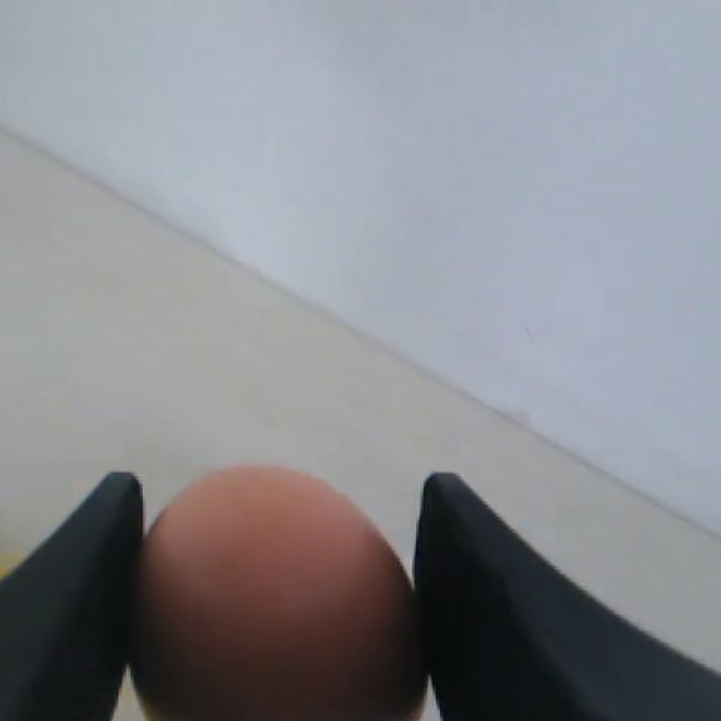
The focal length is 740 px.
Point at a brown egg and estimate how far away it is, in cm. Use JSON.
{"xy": [275, 607], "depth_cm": 9.0}
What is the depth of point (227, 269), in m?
0.544
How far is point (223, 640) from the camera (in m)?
0.089
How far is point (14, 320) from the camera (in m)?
0.478
